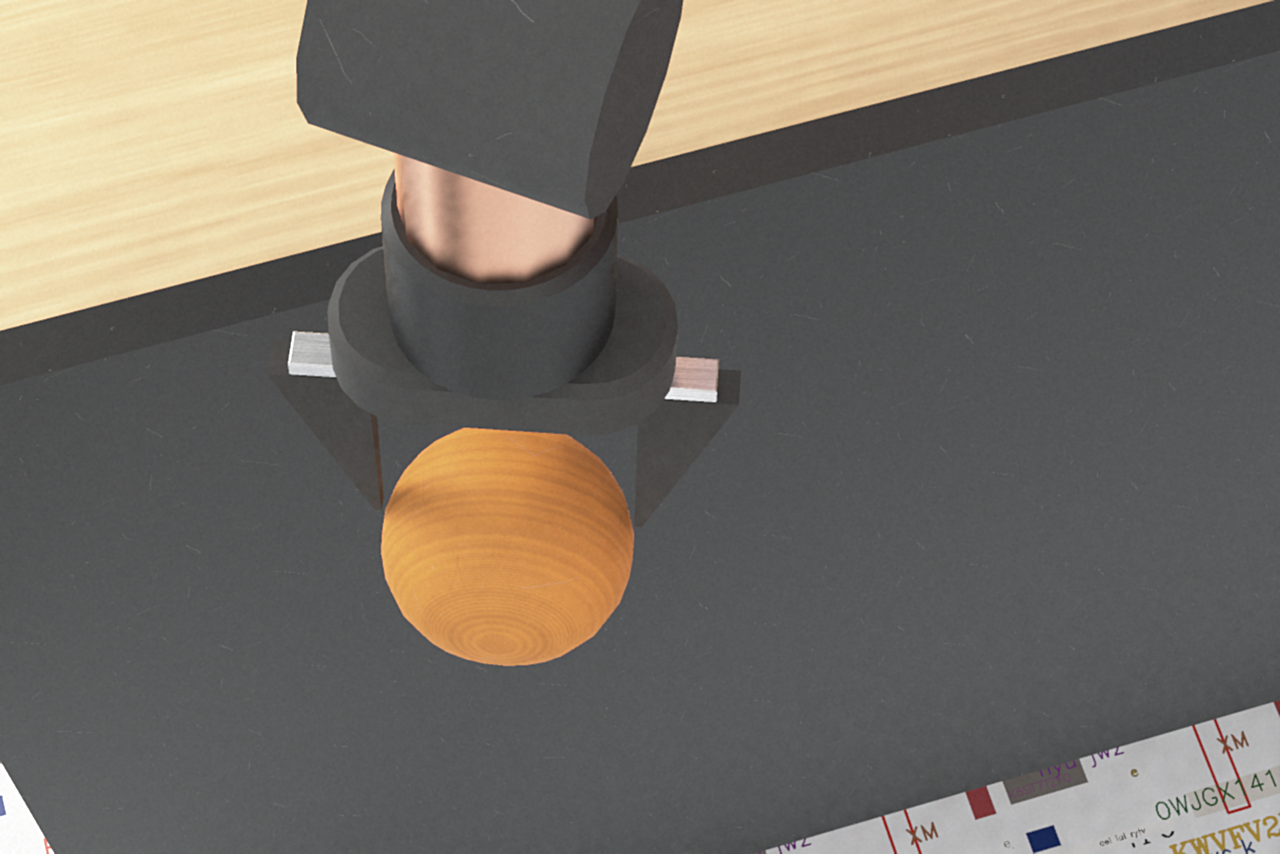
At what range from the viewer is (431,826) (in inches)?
59.53

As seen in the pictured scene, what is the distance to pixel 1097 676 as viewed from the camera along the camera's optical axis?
5.325 ft

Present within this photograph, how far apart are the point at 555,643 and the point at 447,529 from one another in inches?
2.09

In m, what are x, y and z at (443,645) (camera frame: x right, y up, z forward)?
(-0.063, -0.070, 0.955)

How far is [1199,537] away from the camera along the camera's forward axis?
1.47m

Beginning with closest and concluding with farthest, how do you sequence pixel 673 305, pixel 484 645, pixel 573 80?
pixel 573 80 → pixel 673 305 → pixel 484 645

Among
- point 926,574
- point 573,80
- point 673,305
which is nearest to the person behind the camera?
point 573,80

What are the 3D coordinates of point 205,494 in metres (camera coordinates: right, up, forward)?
(-0.160, -0.025, 1.093)

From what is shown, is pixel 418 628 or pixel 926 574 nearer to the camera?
pixel 418 628

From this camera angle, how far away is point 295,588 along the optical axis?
119.4 centimetres

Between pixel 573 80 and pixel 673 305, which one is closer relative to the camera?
pixel 573 80

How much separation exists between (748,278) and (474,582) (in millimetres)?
196

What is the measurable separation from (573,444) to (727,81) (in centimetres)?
29.9

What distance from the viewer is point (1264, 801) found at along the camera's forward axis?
1.75m

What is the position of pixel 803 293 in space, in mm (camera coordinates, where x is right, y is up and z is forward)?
(60, 49, 1092)

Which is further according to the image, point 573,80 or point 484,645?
point 484,645

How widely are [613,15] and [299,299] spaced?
29.2 cm

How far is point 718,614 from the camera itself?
4.472 feet

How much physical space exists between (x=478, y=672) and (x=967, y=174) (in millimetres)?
401

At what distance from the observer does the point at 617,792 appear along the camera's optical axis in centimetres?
155.3

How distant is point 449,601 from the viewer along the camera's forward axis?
0.93m

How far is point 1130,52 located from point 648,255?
182mm

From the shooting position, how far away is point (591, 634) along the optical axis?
0.96 m
